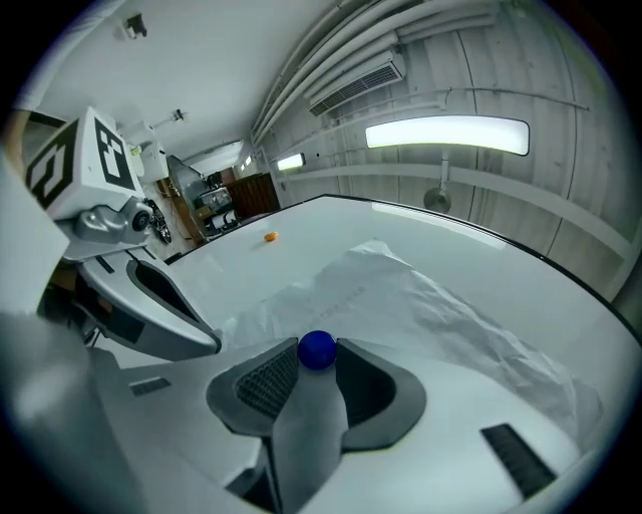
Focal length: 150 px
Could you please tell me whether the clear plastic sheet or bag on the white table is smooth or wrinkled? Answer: Wrinkled
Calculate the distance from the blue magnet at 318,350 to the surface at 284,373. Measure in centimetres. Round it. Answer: 3cm
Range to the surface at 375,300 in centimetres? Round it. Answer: 14cm
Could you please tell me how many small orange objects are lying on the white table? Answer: There is one small orange object on the table.
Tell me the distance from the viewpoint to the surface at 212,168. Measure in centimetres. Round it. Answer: 380cm
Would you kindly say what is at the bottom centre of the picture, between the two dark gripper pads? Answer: It is a grey rod-like piece with a round blue ball at its tip.
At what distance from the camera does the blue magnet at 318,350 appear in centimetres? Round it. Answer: 10cm
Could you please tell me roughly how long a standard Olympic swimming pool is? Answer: A standard Olympic swimming pool is 50 metres long.
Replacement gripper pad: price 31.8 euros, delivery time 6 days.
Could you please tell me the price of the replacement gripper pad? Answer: The replacement gripper pad costs 31.8 euros.
